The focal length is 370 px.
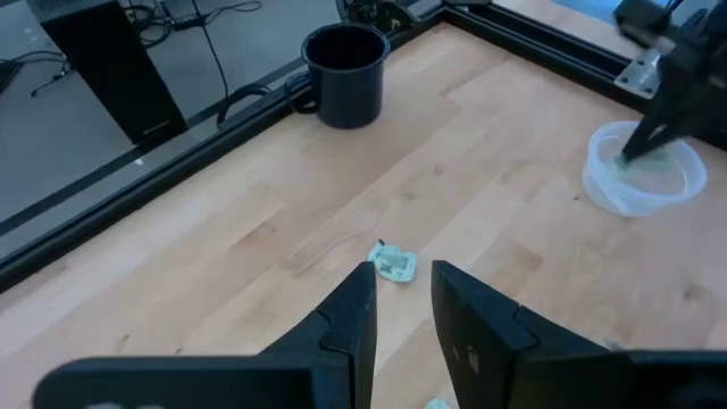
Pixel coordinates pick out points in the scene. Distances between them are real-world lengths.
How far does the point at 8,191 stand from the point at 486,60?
78.86 inches

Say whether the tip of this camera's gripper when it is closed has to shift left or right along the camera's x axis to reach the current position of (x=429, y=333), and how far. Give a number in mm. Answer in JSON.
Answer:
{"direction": "right", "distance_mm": 46}

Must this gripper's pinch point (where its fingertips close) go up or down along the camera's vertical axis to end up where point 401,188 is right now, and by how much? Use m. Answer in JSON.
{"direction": "up", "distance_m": 0.042}

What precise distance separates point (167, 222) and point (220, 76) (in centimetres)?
183.9

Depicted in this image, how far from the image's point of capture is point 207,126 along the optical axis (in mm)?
1772

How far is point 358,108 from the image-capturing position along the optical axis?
0.45 metres

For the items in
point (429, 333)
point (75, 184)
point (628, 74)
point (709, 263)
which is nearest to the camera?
point (429, 333)

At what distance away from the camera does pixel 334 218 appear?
0.40 metres

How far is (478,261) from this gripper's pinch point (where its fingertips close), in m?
0.28

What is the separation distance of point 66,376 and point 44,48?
9.913 feet

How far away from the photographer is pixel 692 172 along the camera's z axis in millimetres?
365

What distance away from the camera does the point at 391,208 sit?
0.41m

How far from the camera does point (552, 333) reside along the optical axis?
6.3 centimetres

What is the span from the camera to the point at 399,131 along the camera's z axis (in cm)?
47.5

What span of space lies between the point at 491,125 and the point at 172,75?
2.05 meters

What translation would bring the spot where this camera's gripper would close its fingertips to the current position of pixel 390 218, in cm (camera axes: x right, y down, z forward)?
(1.5, -0.8, 28.9)

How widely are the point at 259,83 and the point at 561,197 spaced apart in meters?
1.83

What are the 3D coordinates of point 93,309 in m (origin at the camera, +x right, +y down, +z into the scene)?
(-0.257, 0.095, 0.342)

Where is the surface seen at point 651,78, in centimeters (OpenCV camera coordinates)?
(38.5, -17.5, 49.1)

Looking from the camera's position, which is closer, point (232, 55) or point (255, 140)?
point (255, 140)

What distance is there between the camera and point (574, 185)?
421mm

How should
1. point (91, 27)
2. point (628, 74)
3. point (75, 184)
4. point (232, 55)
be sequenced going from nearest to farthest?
1. point (628, 74)
2. point (91, 27)
3. point (75, 184)
4. point (232, 55)

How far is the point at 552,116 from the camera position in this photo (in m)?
0.49

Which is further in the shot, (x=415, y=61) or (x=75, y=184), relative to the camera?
(x=75, y=184)

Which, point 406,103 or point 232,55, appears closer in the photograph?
point 406,103

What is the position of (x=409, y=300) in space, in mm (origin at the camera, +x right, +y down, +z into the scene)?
(40, 86, 344)

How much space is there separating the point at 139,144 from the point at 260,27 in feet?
3.53
